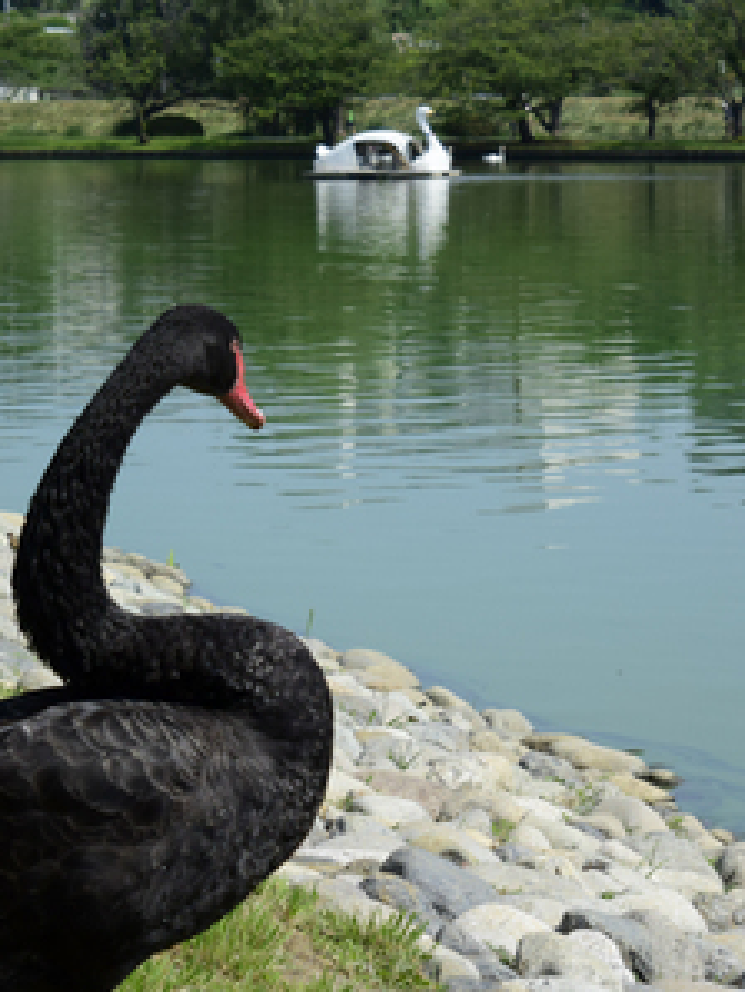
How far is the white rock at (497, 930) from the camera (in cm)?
690.2
